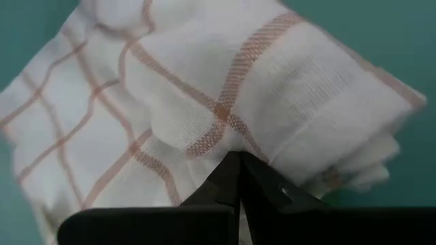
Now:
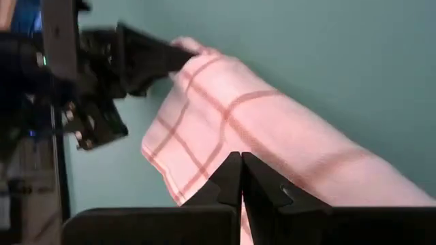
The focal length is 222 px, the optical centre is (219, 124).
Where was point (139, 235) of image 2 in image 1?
on the gripper
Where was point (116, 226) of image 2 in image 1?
on the gripper
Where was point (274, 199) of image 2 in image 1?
on the gripper
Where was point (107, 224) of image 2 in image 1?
on the gripper
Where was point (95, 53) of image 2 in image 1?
moved
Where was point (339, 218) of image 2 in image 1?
on the gripper
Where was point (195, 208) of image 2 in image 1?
on the gripper
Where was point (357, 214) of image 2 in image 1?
on the gripper
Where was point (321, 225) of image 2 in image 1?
on the gripper
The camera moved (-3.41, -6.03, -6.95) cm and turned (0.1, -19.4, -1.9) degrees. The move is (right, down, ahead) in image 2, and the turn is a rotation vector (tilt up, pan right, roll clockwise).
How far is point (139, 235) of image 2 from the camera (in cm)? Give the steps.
Match in image 1: it moves with the camera, so can't triangulate
Depth by eye: about 3.6 cm
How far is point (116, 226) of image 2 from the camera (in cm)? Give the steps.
Match in image 1: it moves with the camera, so can't triangulate
Depth by eye: about 3.5 cm
